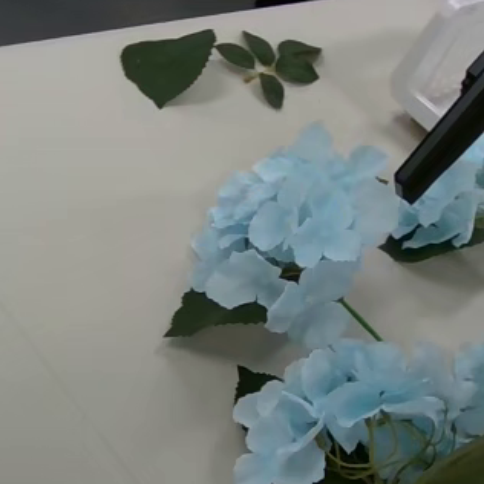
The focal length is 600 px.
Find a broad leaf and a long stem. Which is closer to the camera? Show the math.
Broad leaf: at (161, 74), depth: about 53.7 cm
Long stem: at (362, 322), depth: about 46.1 cm
Depths: 46.1 < 53.7
Closer to the camera: long stem
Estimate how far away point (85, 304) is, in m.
0.386
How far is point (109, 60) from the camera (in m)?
0.540
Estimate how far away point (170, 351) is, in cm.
38.8
